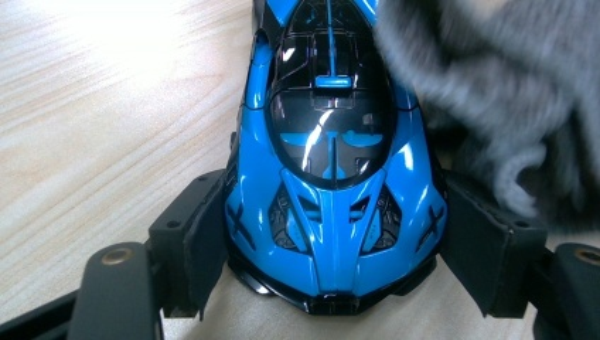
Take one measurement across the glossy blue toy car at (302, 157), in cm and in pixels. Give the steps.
Physical span ≈ 5.6 cm
Edges: (231, 157), (430, 157)
Span in the image = 430 − 231 = 199 px
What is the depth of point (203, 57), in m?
0.151
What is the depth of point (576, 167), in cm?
7.9
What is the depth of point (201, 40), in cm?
15.7
